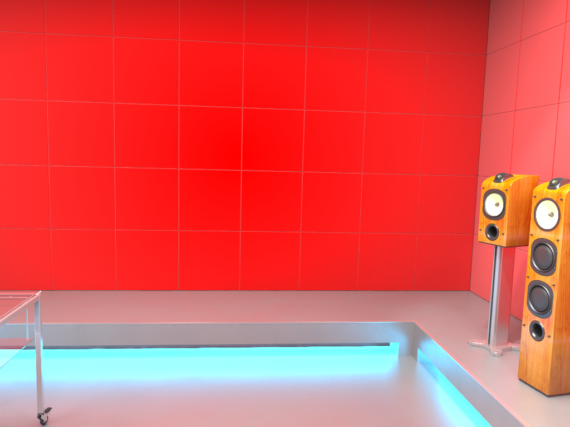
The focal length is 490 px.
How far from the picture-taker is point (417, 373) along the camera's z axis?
10.5 feet

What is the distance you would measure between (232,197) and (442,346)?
1.96 metres

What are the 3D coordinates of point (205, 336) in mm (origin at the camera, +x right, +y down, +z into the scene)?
(-531, 822, 3307)

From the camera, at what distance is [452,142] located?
4.14 metres

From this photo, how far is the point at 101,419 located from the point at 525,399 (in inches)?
82.7

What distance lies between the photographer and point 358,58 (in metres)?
3.98

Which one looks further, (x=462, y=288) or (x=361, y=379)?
(x=462, y=288)

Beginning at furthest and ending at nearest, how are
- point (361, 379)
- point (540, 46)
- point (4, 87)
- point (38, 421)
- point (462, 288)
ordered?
point (462, 288) > point (4, 87) > point (540, 46) > point (361, 379) > point (38, 421)

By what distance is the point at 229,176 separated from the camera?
13.1 feet

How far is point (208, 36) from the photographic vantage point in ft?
12.7

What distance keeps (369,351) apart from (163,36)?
284 centimetres

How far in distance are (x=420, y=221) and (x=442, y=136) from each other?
0.73 metres

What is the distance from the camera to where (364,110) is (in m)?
4.04

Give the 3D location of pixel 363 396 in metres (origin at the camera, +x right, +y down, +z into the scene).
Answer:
(0.46, 1.06, 2.86)

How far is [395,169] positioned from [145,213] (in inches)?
81.9

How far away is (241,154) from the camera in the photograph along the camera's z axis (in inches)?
157

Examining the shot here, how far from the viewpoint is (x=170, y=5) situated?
150 inches

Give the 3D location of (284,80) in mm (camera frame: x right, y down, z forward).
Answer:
(-7, -1066, 3949)

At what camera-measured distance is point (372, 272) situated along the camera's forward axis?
4.20m

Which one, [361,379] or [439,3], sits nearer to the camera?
[361,379]

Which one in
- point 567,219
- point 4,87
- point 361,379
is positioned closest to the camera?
point 567,219

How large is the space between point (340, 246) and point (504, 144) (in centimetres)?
150
